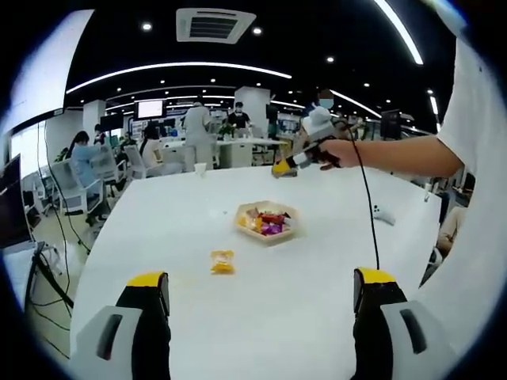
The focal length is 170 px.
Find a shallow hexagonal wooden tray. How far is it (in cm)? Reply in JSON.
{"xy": [264, 205], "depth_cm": 61.4}
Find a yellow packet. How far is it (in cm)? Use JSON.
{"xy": [223, 257], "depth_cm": 36.5}
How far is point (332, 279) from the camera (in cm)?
32.4
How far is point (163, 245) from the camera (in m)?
0.395
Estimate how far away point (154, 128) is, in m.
2.016
